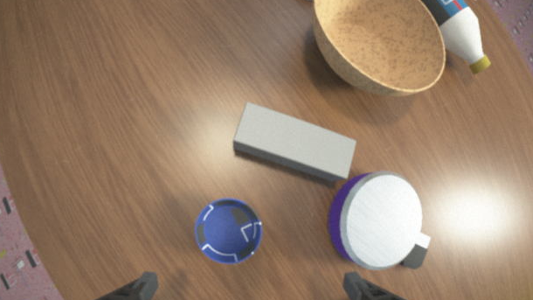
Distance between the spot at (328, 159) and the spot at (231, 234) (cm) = 10 centimeters
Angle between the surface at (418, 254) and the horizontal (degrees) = 0 deg
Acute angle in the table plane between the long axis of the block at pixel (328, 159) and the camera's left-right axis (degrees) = 17 deg
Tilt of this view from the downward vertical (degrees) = 12 deg
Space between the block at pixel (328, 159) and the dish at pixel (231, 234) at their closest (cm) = 4 centimeters
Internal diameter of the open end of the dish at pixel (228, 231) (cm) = 5 centimeters
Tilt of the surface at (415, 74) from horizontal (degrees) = 64 deg
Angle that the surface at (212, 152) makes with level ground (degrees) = 0 deg
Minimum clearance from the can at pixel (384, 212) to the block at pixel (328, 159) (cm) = 1 centimeter
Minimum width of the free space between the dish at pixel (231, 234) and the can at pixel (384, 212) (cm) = 6 centimeters
